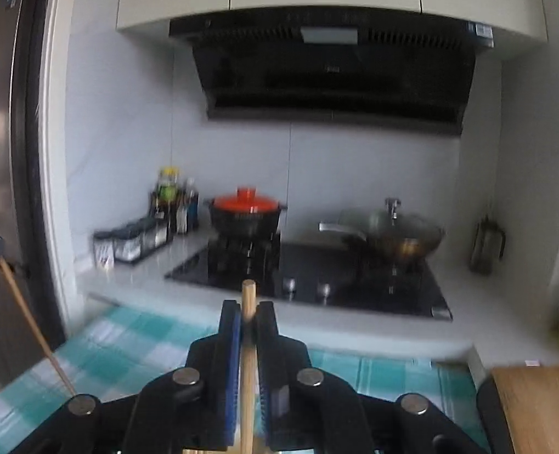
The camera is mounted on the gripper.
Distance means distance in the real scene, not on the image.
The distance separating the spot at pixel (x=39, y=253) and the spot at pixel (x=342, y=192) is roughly 101.6 cm.
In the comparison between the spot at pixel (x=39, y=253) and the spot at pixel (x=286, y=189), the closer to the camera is the spot at pixel (x=39, y=253).
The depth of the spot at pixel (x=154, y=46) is 104.7 cm.
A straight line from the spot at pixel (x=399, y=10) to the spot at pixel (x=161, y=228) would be 100.2 cm long.
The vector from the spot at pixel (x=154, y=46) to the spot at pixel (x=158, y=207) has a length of 60.7 cm.
